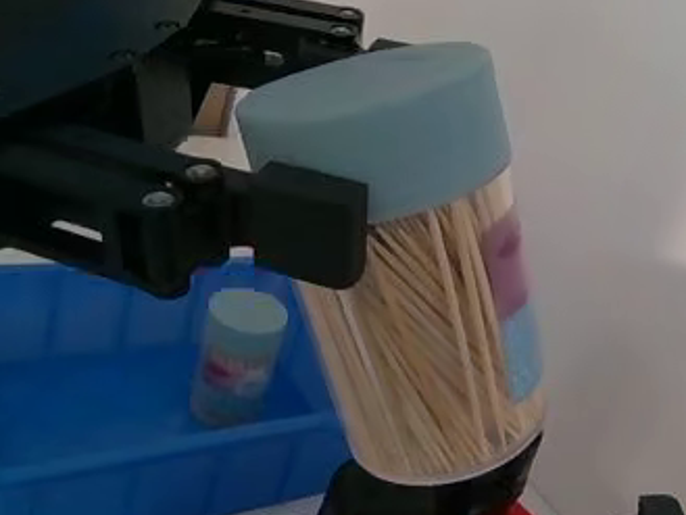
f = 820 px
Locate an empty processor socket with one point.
This photo doesn't show any empty processor socket.

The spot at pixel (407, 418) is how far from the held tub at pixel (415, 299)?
About 27 mm.

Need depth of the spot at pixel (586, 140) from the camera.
About 522 mm.

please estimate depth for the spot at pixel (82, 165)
About 142 mm.

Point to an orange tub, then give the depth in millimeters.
I can't answer that: there isn't an orange tub in the photo.

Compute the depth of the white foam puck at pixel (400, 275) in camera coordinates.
I can't find the white foam puck in this picture.

